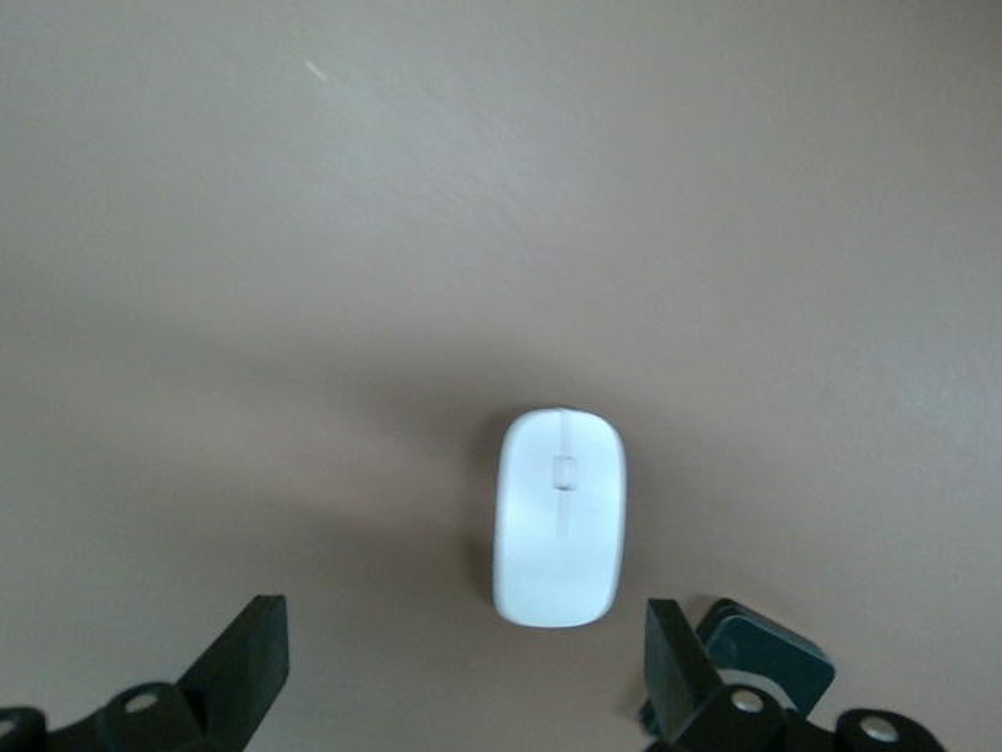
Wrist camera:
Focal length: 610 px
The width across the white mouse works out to 61 millimetres.
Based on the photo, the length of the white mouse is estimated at 109 millimetres.
